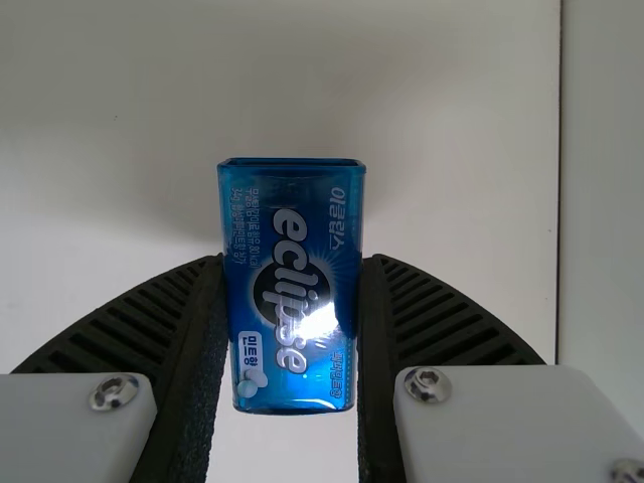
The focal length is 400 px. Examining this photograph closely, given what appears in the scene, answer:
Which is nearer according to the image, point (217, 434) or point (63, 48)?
point (63, 48)

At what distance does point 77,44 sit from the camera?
0.134 meters

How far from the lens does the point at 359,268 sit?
0.108 m

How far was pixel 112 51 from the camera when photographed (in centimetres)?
13.6

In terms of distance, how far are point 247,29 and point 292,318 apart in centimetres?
10.5

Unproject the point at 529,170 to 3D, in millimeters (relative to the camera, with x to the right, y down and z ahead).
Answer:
(90, -31, 172)

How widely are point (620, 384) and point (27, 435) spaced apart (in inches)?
9.32

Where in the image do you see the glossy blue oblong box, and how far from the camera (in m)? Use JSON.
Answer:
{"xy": [291, 377], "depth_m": 0.112}

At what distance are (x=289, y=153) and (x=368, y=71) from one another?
4.4 centimetres

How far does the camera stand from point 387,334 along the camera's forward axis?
8.3 cm

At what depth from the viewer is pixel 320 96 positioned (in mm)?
151

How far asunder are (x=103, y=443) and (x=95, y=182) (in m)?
0.116

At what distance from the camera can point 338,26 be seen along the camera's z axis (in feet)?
0.480

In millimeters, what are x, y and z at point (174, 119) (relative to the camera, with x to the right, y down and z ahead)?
(-54, -45, 144)

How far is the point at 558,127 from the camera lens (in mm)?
170

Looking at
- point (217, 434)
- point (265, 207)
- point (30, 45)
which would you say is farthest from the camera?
point (217, 434)

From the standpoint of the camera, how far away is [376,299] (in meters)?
0.096

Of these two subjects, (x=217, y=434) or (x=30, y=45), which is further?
(x=217, y=434)
